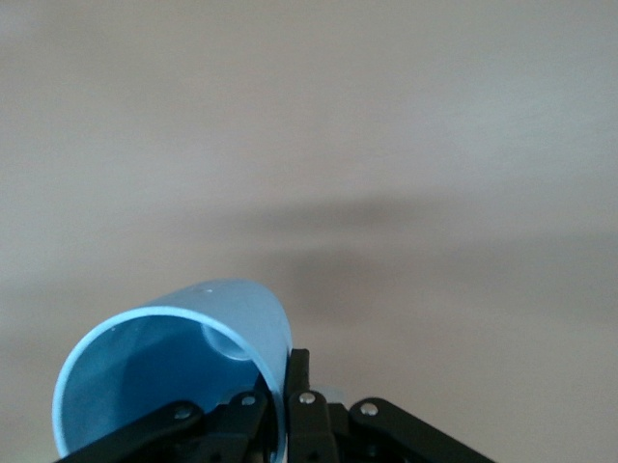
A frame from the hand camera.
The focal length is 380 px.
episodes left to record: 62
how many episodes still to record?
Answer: There are 62 episodes left to record.
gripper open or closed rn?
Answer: It's closed on the wall of the blue cup, with one finger inside and the other outside.
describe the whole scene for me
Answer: A black two-finger gripper comes in from the bottom edge with a light blue cup at its fingers. The cup is tipped so its open end faces the camera. Behind it is a plain, blurry beige-grey surface with soft shadows and nothing else on it.
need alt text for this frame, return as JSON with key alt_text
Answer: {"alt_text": "Light blue cup at the fingers of a black robot gripper, against a plain beige-grey background"}
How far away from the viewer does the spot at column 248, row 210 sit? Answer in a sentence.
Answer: The depth of the spot at column 248, row 210 is 39.6 cm.
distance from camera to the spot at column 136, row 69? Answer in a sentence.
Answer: Measured from the camera, the spot at column 136, row 69 is 41.0 cm away.
